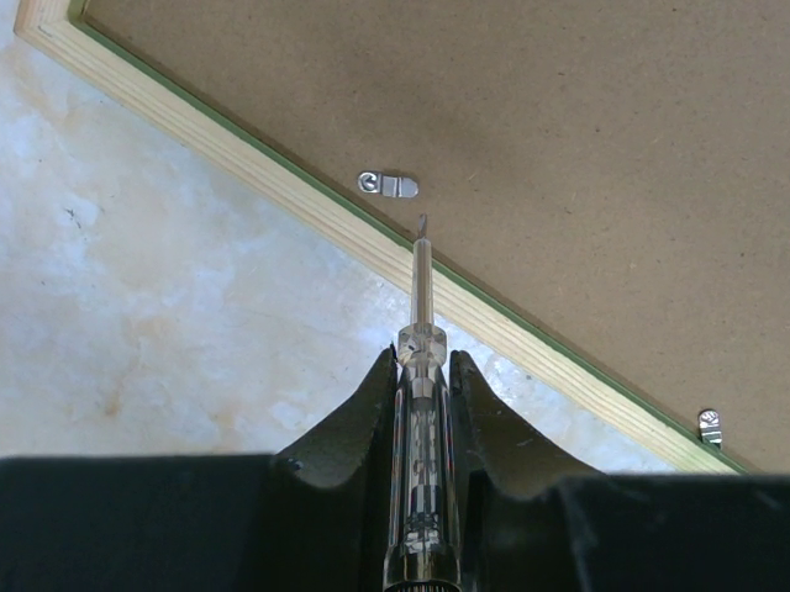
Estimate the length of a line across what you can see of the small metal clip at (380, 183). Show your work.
Real size: about 2.3 cm
Opposite edges: (358, 179), (417, 190)
Size in pixels = sqrt((417 - 358)^2 + (190 - 179)^2) = 60 px
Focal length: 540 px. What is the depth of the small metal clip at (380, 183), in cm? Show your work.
Depth = focal length * real size / size in pixels = 540 * 2.3 / 60 = 20.7 cm
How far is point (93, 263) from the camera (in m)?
0.240
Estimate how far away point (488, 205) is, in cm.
20.2
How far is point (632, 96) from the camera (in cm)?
18.2
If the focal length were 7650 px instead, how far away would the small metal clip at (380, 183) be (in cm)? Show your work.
Depth = focal length * real size / size in pixels = 7650 * 2.3 / 60 = 293.2 cm
